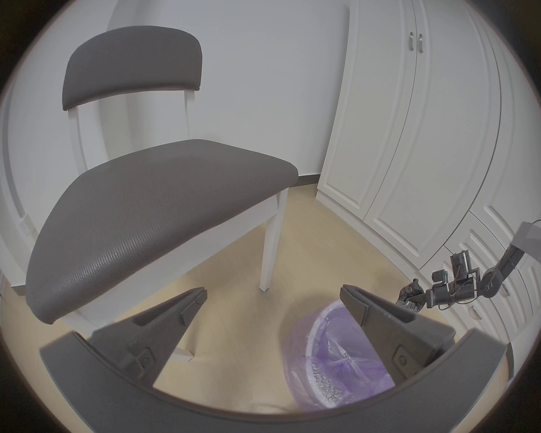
Input: Is the gap between the camera and pixel (261, 139) smaller than 400 millimeters?
Output: No.
Input: Please report the distance between the lens and pixel (299, 280).
Output: 531 millimeters.
Input: Guess how far pixel (154, 298) is from the lens.
Output: 389 millimeters.
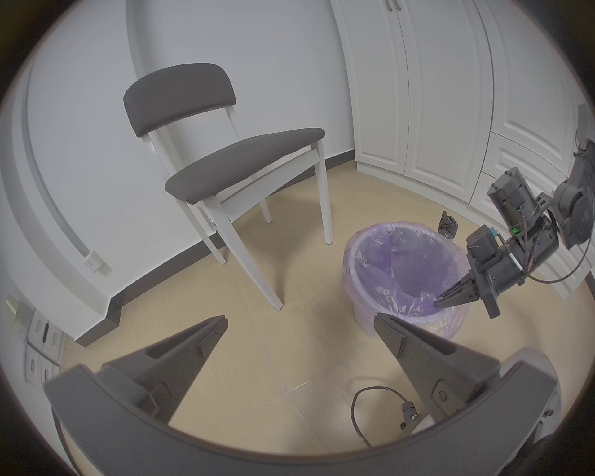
Input: Is the gap between the camera and pixel (249, 165) smaller than 380 millimeters?
Output: Yes.
Input: Please report the distance between the lens and pixel (344, 147).
Output: 1196 millimeters.
Input: Guess how far pixel (305, 123) is from the lens.
Output: 940 millimeters.
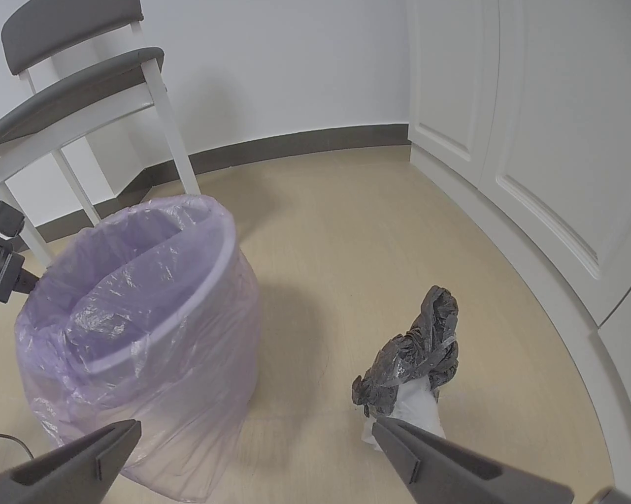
Input: Is the gap between the camera and pixel (424, 410) smaller than 110 millimeters?
Output: No.
Input: Please report the distance between the lens and pixel (263, 197).
Output: 784 millimeters.
Input: Guess how far pixel (467, 269) is from the lens.
Output: 508 millimeters.
